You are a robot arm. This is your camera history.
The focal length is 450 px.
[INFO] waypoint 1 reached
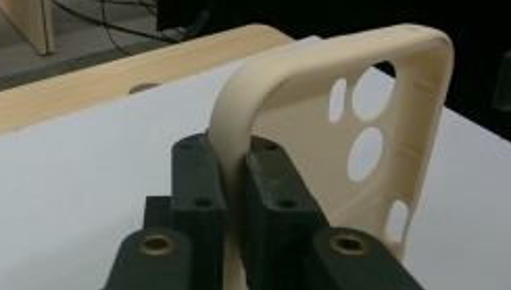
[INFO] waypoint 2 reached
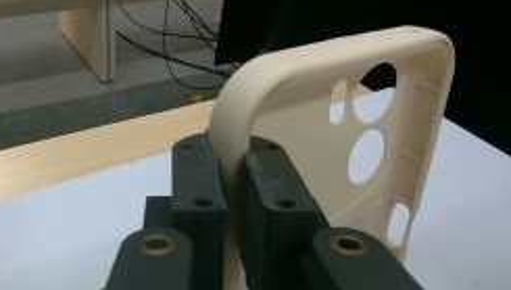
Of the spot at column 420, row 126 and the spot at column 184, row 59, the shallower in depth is the spot at column 420, row 126.
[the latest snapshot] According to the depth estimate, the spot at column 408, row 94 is 21.1 centimetres from the camera.
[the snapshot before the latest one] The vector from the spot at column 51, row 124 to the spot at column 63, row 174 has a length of 6.9 centimetres.
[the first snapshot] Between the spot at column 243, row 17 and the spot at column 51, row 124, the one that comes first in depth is the spot at column 51, row 124.
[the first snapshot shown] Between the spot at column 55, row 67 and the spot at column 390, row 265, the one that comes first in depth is the spot at column 390, row 265.
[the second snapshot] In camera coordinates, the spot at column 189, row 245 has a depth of 7.1 centimetres.
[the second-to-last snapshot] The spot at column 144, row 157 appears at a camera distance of 37.9 centimetres.
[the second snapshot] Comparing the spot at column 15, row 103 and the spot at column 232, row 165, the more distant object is the spot at column 15, row 103.
